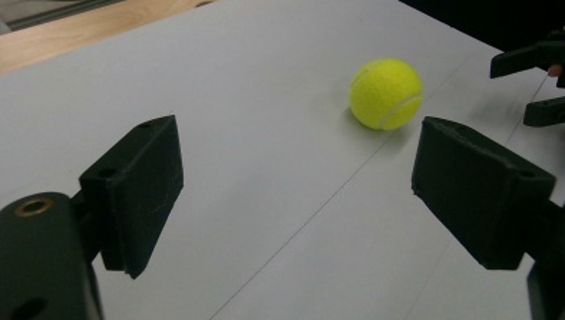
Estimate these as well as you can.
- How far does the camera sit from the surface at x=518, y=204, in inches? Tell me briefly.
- The z-distance from the camera to the surface at x=518, y=204 is 2.8 in.
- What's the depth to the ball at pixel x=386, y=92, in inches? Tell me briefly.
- The ball at pixel x=386, y=92 is at a depth of 10.6 in.
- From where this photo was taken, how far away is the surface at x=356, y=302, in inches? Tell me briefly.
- The depth of the surface at x=356, y=302 is 8.2 in.
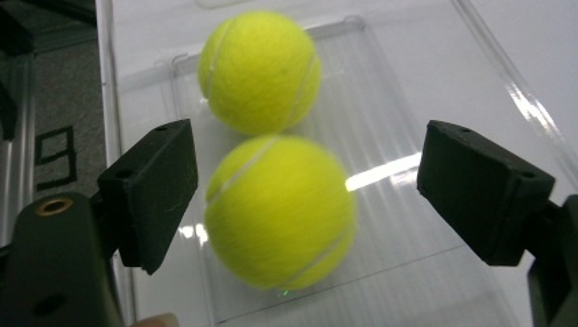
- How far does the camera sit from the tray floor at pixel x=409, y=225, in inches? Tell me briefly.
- The z-distance from the camera to the tray floor at pixel x=409, y=225 is 6.6 in.
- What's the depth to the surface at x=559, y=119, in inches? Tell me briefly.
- The surface at x=559, y=119 is at a depth of 7.6 in.
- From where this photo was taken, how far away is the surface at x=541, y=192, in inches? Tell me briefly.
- The depth of the surface at x=541, y=192 is 2.7 in.
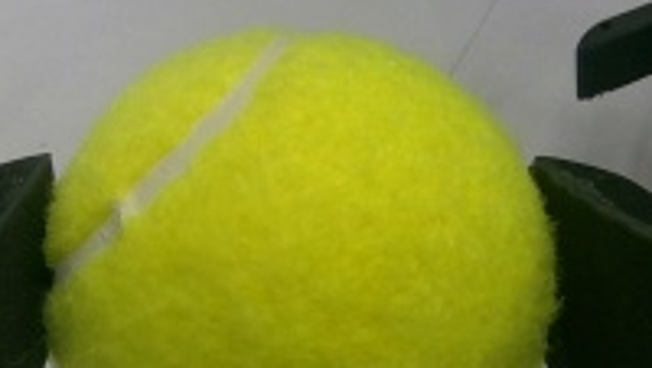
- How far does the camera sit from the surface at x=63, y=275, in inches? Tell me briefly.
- The z-distance from the camera to the surface at x=63, y=275 is 3.5 in.
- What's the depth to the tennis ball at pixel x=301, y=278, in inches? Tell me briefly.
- The tennis ball at pixel x=301, y=278 is at a depth of 3.1 in.
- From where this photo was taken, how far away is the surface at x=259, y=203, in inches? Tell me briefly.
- The depth of the surface at x=259, y=203 is 3.1 in.
